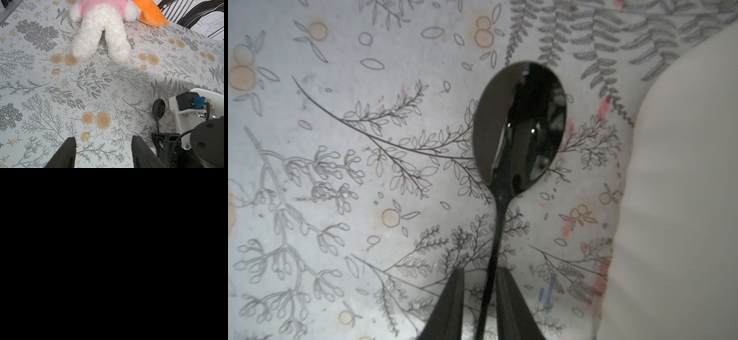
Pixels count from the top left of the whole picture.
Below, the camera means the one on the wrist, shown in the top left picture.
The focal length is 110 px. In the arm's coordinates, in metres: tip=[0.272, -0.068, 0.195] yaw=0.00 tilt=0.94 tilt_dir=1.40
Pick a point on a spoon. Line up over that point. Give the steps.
Spoon: pixel (158, 109)
Going straight down, the gripper lands at: (84, 137)
Error right in the picture ≈ 0.195 m
Error up in the picture ≈ 0.062 m
Picture right, in the arm's axes = (cos(yaw), sin(yaw)) = (cos(0.00), sin(0.00)) = (1.000, 0.000)
Picture up, in the arm's axes = (-sin(yaw), cos(yaw)) = (0.000, 1.000)
Move = error right × picture right + error up × picture up = 0.195 × (1.000, 0.000) + 0.062 × (0.000, 1.000) = (0.195, 0.062) m
New position = tip + move = (0.272, -0.068) + (0.195, 0.062) = (0.467, -0.006) m
Distance to move = √(0.195² + 0.062²) = 0.205 m
Already lined up (within 0.02 m)? 0.205 ≥ 0.02, so no
